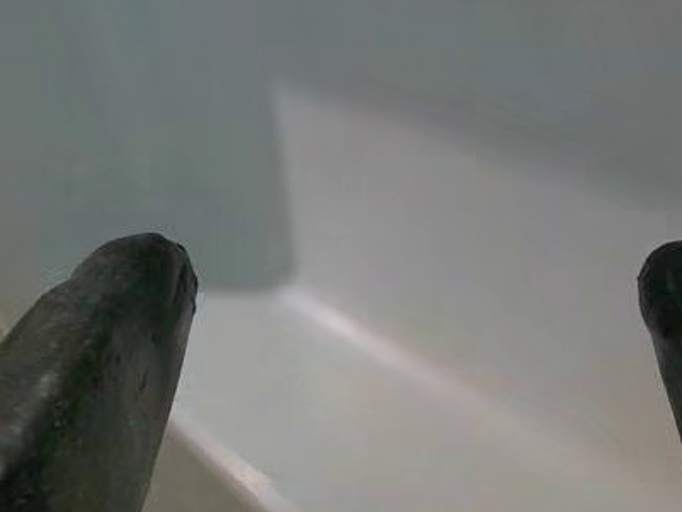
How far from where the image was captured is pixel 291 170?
232 mm

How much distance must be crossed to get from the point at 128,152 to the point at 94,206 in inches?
1.06

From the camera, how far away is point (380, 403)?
216 mm

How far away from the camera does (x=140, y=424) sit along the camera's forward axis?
0.079 m

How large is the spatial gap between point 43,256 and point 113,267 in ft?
0.742

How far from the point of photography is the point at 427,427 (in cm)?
20.5

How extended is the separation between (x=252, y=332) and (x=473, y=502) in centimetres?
10.2

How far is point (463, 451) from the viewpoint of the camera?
0.197m

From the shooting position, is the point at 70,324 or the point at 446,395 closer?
the point at 70,324

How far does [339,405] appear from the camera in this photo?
0.218 meters

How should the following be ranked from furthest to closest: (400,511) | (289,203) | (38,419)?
(289,203)
(400,511)
(38,419)

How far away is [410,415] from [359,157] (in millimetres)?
80

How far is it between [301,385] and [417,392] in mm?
38

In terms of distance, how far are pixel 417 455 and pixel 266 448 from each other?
46 mm

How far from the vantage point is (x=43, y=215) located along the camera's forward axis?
0.914 feet

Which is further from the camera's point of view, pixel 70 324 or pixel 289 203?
pixel 289 203

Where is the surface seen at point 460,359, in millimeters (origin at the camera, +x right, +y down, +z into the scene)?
(37, 32, 210)

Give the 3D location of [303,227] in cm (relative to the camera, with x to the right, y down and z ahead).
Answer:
(-1.3, -1.0, 24.2)

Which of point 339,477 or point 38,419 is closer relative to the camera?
point 38,419

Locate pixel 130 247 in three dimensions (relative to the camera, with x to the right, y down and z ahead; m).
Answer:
(-0.026, -0.001, 0.086)

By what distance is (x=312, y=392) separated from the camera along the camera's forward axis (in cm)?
22.4

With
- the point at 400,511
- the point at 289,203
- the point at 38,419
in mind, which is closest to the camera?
the point at 38,419

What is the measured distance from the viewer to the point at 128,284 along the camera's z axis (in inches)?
3.05
